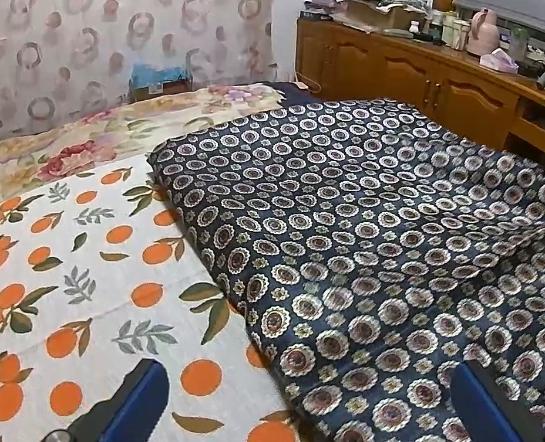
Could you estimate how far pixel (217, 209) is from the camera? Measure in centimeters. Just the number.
25.1
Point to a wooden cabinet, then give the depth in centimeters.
(407, 71), 144.5 centimetres
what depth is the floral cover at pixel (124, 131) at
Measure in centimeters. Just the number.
112.7
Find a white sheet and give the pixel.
(88, 284)
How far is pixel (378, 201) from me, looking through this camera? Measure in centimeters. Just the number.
27.6
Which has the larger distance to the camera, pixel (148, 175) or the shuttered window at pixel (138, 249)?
Shuttered window not visible.
